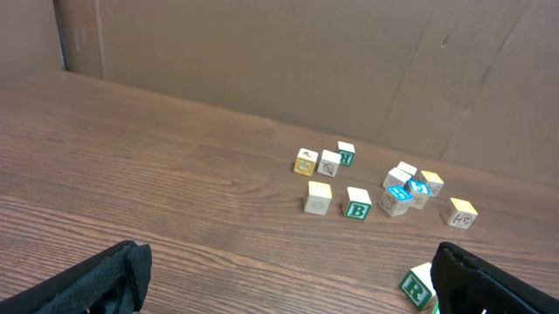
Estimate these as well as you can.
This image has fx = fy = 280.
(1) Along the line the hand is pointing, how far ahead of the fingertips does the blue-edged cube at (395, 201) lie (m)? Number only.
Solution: 0.268
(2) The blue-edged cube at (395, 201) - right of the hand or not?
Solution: yes
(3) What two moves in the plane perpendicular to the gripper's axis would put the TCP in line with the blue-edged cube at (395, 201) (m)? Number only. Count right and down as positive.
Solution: [0.164, 0.163]
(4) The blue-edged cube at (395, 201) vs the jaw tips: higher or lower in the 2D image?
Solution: higher
